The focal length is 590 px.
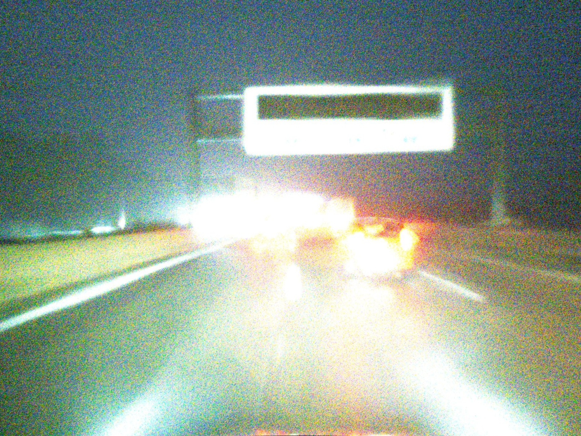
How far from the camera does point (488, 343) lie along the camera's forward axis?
722 cm

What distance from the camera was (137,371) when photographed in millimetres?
5803

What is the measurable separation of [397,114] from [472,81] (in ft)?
16.2

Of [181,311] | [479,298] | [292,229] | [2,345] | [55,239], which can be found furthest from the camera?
[292,229]

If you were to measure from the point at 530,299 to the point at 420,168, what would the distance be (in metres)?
26.2

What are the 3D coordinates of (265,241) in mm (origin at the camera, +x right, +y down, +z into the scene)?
(-1473, 1314, 34721)

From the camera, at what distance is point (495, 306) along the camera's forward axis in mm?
10169

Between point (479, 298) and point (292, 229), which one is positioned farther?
point (292, 229)

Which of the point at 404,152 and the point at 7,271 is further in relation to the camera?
the point at 404,152

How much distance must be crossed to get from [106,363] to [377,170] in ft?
104

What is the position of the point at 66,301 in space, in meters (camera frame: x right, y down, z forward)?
(-3.91, 1.38, 10.28)

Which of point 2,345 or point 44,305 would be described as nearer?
point 2,345

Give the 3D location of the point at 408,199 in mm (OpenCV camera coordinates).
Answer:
(7375, -1116, 36686)

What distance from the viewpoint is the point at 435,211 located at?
3641 cm

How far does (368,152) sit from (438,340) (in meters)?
29.7

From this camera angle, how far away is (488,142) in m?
36.2

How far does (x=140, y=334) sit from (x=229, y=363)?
191cm

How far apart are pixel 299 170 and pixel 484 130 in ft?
39.3

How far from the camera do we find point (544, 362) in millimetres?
6264

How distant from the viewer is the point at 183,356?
6348 millimetres

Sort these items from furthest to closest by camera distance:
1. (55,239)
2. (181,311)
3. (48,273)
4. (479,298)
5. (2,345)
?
1. (55,239)
2. (48,273)
3. (479,298)
4. (181,311)
5. (2,345)

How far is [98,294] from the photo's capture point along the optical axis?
11.4 metres

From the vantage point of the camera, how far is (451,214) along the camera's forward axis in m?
36.5
